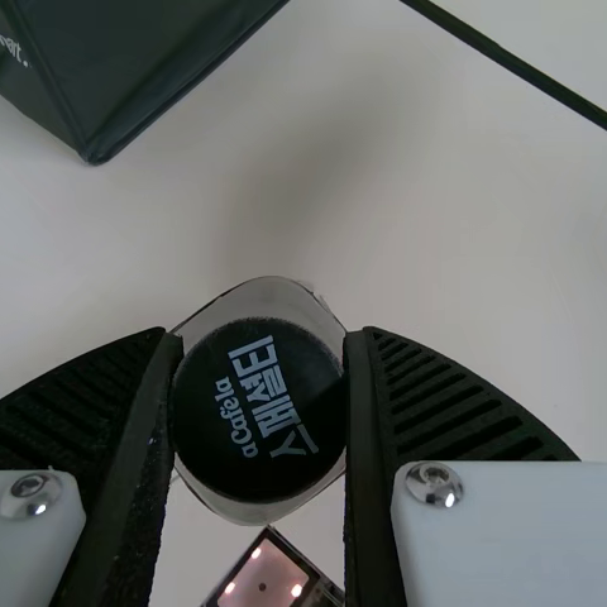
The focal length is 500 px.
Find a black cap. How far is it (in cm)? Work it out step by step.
Pixel: (257, 392)
Edge pixels: (257, 319), (257, 502)
Apparent size = 502 − 319 = 183 px
Actual size ≈ 4.0 cm
Depth = focal length × actual size ÷ apparent size = 500 × 4.0 ÷ 183 = 10.9 cm
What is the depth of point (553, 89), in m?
0.387
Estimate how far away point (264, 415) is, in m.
0.107
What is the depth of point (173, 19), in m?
0.310
